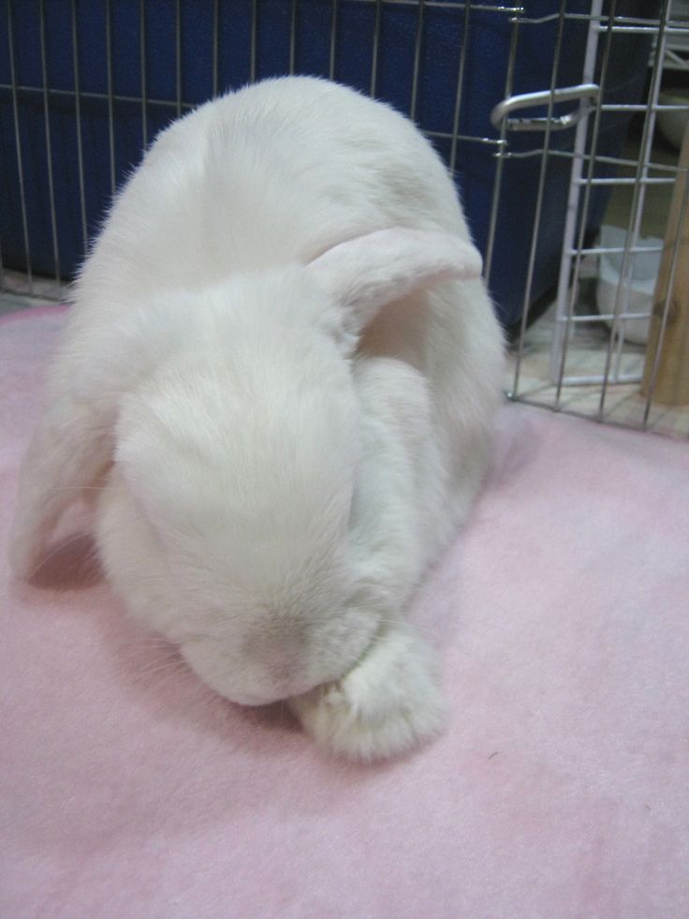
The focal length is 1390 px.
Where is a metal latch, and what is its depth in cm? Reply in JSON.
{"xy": [545, 99], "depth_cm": 72.3}
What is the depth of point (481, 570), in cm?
63.6
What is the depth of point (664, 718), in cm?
54.5
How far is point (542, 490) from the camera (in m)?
0.708
